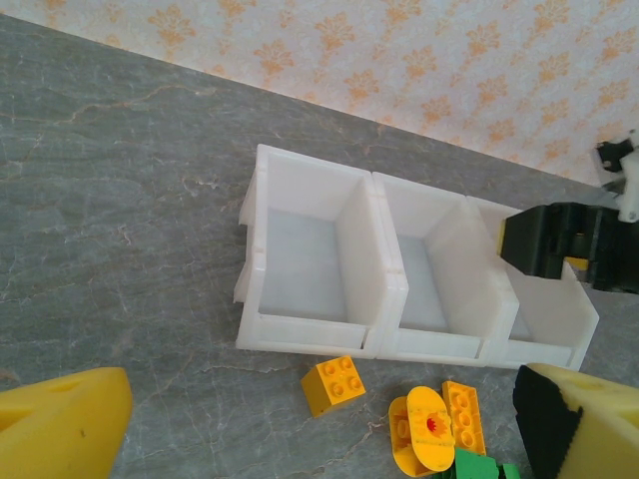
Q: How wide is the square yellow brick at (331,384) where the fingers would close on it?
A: Around 4.6 centimeters.
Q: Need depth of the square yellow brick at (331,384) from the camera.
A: Around 29.5 centimeters.
